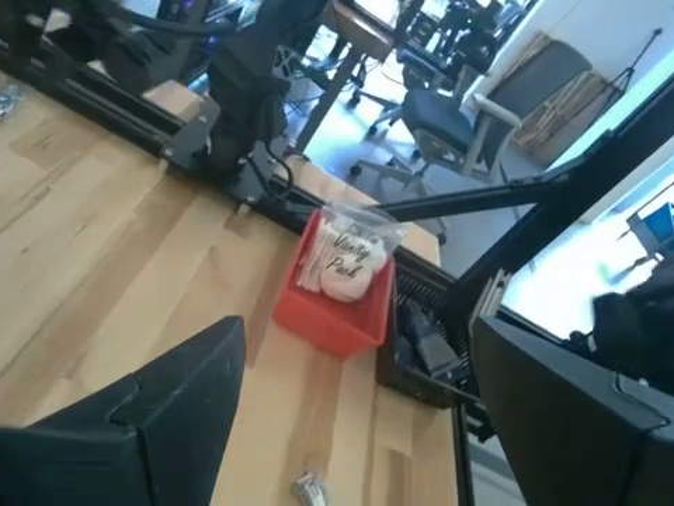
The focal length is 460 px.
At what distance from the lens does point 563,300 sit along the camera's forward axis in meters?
2.974

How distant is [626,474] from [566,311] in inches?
124.98

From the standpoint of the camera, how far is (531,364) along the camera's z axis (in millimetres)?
82

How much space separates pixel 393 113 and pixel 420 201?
2.956 m

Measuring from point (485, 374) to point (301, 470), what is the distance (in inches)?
12.51

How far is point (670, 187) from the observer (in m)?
3.921

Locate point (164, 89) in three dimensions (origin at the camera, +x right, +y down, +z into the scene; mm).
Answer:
(-250, -238, 654)

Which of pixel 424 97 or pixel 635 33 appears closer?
pixel 424 97

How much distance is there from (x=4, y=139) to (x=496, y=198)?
520 millimetres

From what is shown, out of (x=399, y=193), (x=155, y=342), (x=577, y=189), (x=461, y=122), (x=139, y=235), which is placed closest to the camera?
(x=155, y=342)

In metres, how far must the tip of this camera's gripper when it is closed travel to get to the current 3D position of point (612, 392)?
0.053

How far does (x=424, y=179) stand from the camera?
276.1 cm

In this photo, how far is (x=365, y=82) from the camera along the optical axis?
3431mm

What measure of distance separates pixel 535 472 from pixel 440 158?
8.100ft

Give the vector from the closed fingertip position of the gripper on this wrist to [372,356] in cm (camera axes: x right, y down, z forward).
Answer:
(3.2, 9.4, 39.6)

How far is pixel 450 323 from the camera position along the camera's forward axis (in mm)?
571

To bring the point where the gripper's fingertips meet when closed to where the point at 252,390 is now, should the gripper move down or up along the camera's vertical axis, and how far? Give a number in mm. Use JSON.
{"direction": "down", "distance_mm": 101}

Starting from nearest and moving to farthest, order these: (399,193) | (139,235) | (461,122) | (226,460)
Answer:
(226,460) → (139,235) → (461,122) → (399,193)

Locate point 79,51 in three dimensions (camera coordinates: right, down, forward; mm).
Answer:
(-185, -145, 321)

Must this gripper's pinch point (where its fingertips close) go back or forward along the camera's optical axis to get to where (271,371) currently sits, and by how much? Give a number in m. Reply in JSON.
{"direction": "forward", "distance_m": 0.312}

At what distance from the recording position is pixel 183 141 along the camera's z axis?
0.549 m

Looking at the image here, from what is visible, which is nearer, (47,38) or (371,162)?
(47,38)

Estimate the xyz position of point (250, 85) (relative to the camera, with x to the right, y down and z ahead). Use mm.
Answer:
(-88, -170, 459)

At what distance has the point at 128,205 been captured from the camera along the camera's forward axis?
46.8 cm

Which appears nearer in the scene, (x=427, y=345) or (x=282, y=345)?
(x=282, y=345)

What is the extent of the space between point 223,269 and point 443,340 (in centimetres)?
25.5

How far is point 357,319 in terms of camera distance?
1.669 ft
